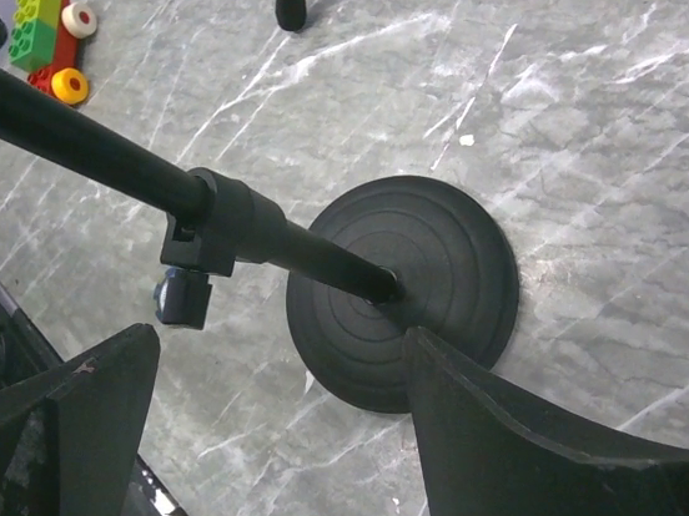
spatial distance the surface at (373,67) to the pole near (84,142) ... 22.6 cm.
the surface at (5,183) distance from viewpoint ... 48.3 cm.
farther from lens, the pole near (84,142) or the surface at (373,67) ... The surface at (373,67).
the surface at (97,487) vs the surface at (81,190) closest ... The surface at (97,487).
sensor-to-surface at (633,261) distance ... 22.7 cm.
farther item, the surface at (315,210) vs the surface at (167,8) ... The surface at (167,8).
